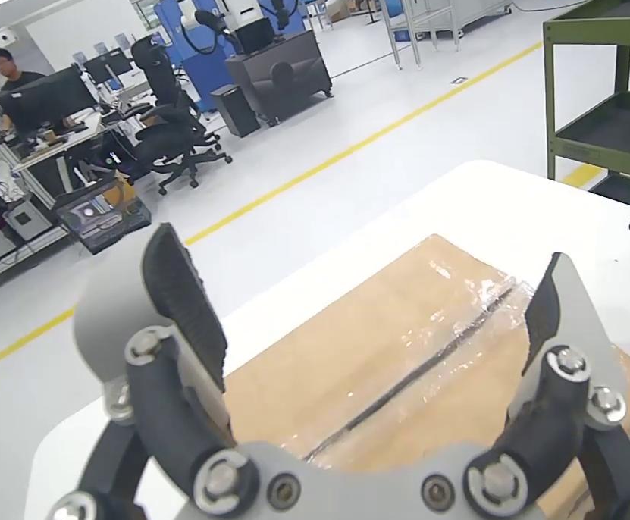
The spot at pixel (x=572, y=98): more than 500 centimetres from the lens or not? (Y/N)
N
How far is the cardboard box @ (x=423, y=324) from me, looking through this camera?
That's 31.0 centimetres.
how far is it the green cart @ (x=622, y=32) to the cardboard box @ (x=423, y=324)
Somewhere around 85.2 centimetres.
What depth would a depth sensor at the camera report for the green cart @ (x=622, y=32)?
It's 64.2 centimetres away.
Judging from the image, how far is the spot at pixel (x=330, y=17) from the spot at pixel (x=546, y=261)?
Approximately 741.1 centimetres.
